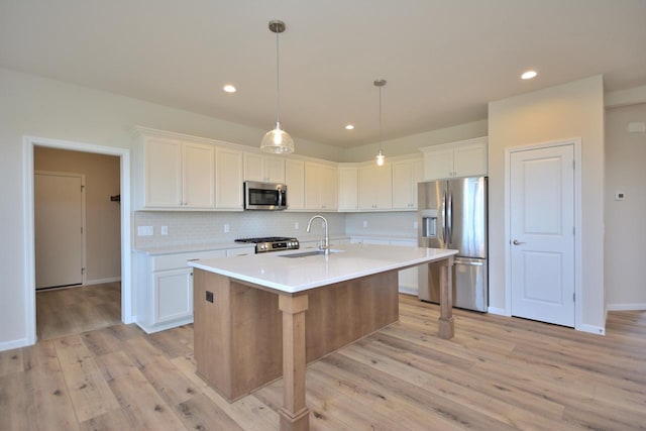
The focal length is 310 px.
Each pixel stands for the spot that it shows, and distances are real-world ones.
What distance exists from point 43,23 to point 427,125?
4522 millimetres

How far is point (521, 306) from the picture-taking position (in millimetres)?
3744

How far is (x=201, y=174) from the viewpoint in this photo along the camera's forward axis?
4.03m

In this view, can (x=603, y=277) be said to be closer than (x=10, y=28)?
No

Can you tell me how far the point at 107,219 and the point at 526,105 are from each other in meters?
7.11

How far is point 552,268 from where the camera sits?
3.53 m

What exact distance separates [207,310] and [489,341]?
267 cm

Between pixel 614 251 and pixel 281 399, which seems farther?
pixel 614 251

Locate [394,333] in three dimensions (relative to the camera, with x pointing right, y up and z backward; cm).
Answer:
(76, -126, -334)

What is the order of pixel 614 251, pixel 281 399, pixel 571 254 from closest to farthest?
pixel 281 399, pixel 571 254, pixel 614 251

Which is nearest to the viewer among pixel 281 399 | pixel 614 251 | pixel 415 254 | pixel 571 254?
pixel 281 399

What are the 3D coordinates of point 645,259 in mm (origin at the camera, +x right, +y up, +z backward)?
(4124, -568, -4004)

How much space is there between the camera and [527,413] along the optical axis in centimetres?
199

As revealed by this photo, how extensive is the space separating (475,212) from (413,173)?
4.44 feet

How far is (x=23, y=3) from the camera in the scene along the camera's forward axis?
6.83 ft

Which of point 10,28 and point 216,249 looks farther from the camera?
point 216,249

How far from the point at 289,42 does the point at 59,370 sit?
3.28m

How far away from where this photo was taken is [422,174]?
5.03m

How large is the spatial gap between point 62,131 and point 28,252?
50.5 inches

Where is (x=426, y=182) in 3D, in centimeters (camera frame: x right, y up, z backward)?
(152, 49, -461)

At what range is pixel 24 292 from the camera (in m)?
3.10

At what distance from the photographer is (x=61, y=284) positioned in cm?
550

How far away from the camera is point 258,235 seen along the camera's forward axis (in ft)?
16.5
